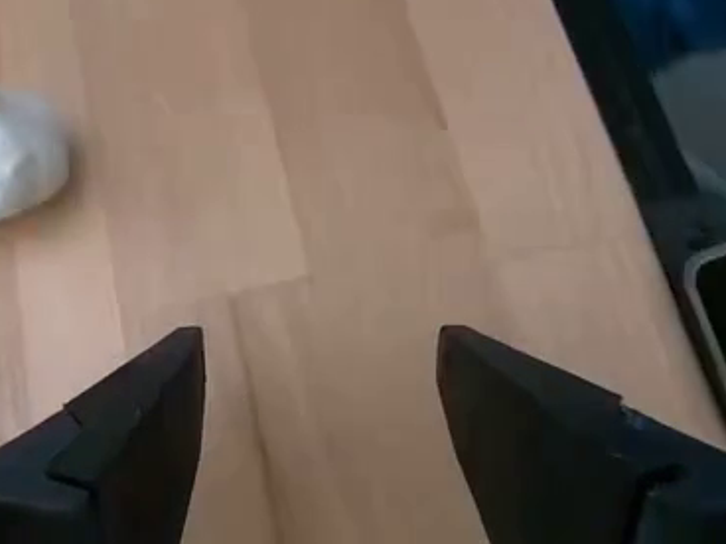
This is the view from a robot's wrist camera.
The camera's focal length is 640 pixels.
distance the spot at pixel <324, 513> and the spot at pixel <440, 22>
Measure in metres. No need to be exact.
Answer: 0.14
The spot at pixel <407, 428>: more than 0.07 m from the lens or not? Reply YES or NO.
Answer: YES.
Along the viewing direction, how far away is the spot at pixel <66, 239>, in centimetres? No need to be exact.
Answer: 15
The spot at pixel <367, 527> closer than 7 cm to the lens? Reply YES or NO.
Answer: NO.
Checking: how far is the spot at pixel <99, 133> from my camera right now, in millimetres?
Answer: 156
